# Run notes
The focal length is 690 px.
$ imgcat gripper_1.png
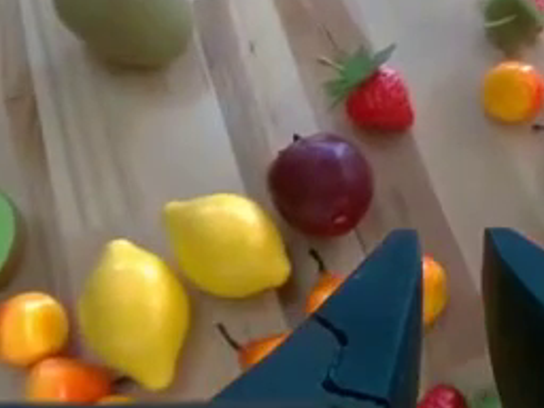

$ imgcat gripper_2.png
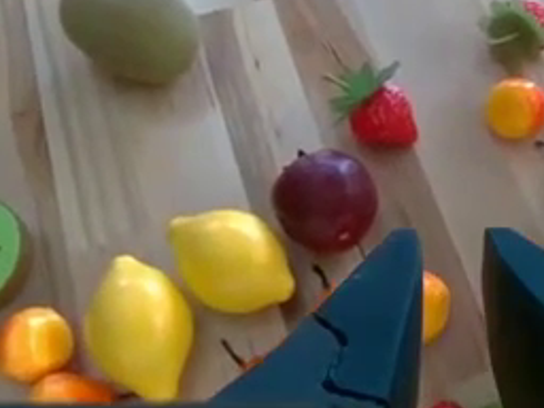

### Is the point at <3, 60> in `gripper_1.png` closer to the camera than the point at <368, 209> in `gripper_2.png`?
no

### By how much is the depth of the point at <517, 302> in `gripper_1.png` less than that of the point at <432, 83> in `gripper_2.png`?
277 millimetres

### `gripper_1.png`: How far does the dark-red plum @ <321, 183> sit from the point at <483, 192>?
87 millimetres

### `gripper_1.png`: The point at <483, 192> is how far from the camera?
331 millimetres

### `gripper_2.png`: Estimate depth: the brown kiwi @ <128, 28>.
342 millimetres

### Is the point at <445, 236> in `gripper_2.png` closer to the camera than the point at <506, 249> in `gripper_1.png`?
no

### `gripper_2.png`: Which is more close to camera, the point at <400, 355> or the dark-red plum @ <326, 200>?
the point at <400, 355>

